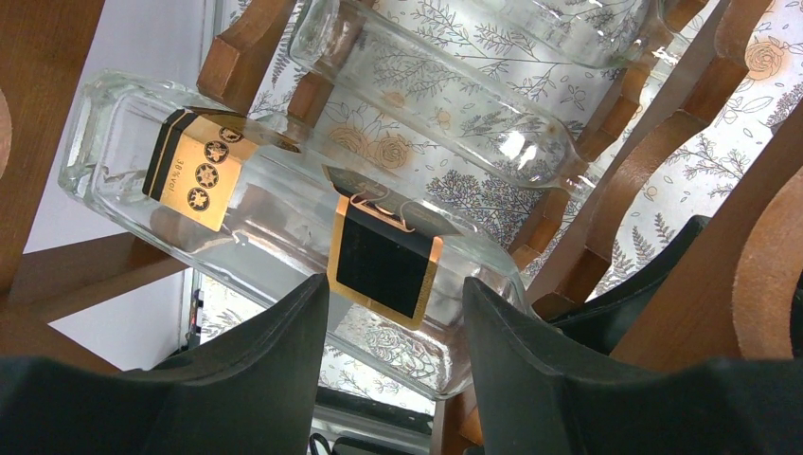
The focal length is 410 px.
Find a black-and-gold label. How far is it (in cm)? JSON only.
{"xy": [385, 250], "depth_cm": 15.2}
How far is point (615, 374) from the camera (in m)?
0.064
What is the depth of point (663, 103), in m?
0.192
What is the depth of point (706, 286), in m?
0.101
